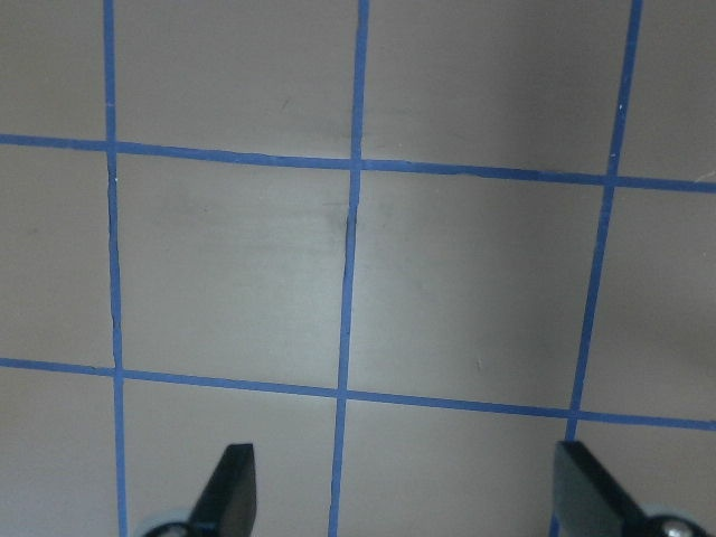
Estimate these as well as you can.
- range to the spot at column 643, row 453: 0.54 m
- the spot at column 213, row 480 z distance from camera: 0.12 m
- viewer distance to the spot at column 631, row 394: 0.53 m
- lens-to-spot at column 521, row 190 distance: 0.49 m
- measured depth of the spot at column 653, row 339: 0.51 m
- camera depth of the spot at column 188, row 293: 0.53 m
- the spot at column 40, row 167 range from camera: 0.52 m
